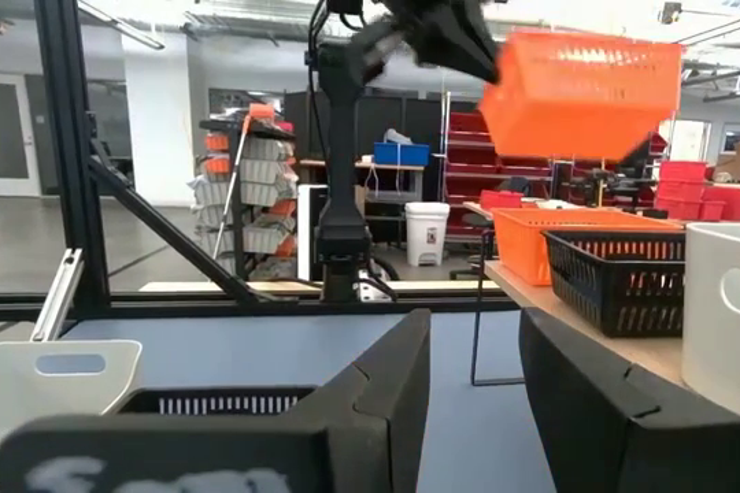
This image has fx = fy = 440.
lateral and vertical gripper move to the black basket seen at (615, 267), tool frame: 0.10 m to the right / 0.05 m down
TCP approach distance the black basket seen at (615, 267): 0.14 m
